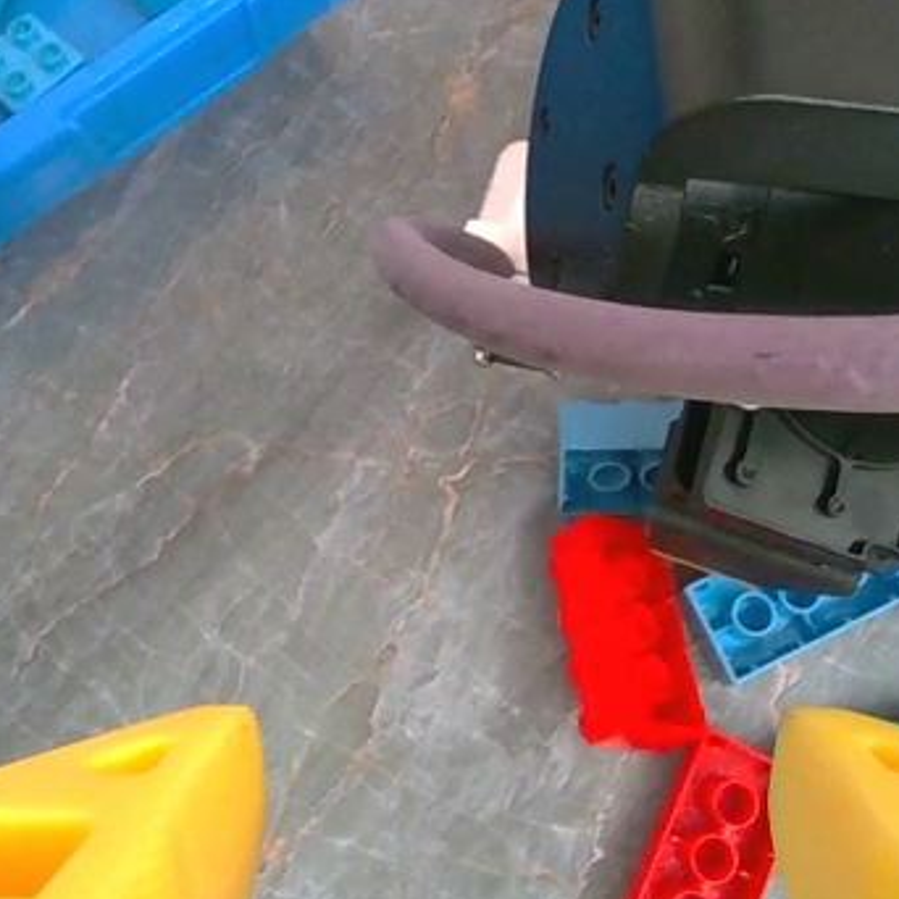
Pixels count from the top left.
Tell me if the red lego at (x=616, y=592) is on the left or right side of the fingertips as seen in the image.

Right

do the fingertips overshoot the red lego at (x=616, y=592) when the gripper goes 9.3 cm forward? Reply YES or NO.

NO

